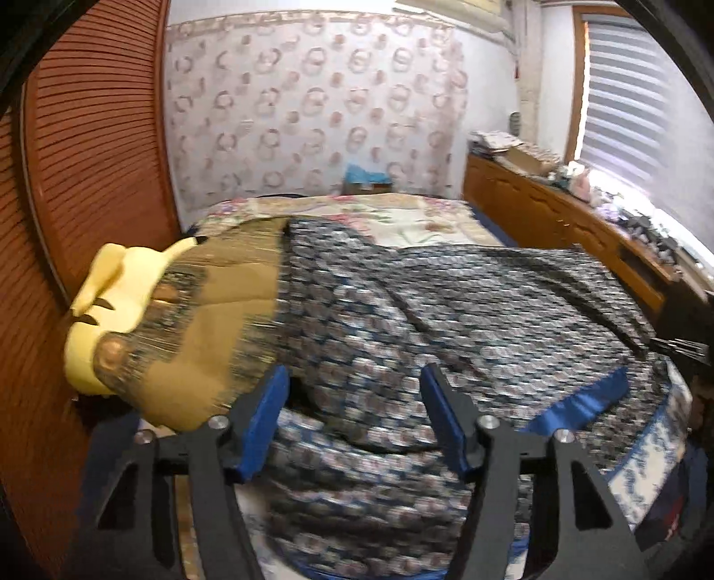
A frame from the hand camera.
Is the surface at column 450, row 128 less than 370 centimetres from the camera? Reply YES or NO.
YES
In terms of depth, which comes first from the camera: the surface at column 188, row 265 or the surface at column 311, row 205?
The surface at column 188, row 265
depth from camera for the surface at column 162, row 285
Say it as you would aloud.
Twenty-three centimetres
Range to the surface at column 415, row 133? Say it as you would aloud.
One hundred seventy-eight centimetres
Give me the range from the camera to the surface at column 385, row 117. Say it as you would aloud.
One hundred sixty-nine centimetres
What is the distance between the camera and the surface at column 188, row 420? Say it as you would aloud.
Fourteen centimetres
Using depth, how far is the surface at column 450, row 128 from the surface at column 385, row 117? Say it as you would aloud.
Fifty-three centimetres
